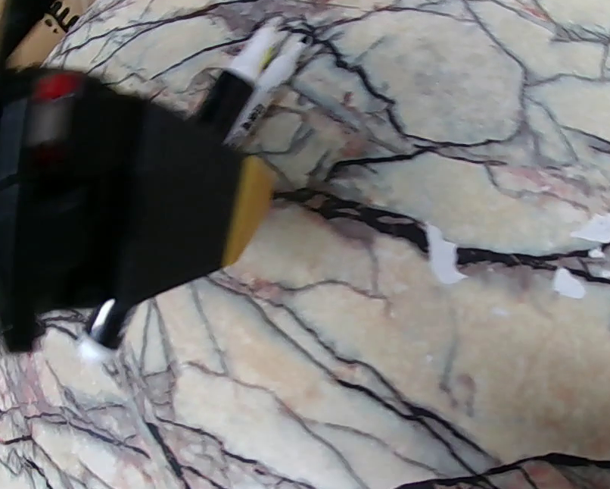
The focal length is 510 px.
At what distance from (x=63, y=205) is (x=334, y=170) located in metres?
0.18

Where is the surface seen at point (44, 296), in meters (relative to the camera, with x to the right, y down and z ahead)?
(-0.060, 0.011, 0.105)

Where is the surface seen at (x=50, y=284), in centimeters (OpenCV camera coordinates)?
(-5.8, 0.9, 10.5)

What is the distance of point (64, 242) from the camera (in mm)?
104

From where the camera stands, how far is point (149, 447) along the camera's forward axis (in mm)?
233

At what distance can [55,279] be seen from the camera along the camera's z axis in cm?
10.6

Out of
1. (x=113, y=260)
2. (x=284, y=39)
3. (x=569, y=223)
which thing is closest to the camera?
(x=113, y=260)

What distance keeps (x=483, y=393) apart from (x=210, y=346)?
0.13m

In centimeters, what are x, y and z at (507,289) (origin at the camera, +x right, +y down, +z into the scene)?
(8.4, 1.9, 20.1)

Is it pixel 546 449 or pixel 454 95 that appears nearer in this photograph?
pixel 546 449

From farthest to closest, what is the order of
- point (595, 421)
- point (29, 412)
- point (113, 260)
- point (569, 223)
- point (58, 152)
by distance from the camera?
point (29, 412)
point (569, 223)
point (595, 421)
point (113, 260)
point (58, 152)

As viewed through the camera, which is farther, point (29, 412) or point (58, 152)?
point (29, 412)

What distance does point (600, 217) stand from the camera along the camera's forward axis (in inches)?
7.74

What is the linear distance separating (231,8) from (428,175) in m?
0.23

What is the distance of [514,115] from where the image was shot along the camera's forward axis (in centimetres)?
23.5

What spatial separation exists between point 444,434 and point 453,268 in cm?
7.2

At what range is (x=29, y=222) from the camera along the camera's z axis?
0.317ft

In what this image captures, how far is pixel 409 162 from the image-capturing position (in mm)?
246

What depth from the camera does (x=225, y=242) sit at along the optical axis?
15.3 centimetres

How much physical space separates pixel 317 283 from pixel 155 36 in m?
0.29

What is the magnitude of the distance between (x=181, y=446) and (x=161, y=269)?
12.7 cm

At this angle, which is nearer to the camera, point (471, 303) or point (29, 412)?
point (471, 303)

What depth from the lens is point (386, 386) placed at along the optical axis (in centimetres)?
20.4
